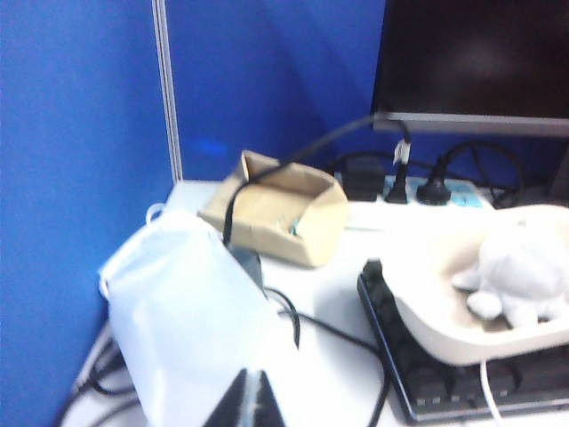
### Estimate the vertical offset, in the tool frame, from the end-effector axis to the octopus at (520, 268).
The gripper's vertical error to the octopus at (520, 268), expressed in its own frame, is 82 millimeters down.

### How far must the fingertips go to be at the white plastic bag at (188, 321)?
178 millimeters, roughly.

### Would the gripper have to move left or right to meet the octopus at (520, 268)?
From what I can see, right.

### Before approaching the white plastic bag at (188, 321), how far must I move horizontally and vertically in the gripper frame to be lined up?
Move the gripper 59 millimeters to the left and 107 millimeters down.

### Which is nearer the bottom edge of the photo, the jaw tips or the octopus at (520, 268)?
The jaw tips are closer to the bottom edge than the octopus at (520, 268).

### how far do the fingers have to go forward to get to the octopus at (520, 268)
I'd say 155 millimeters.

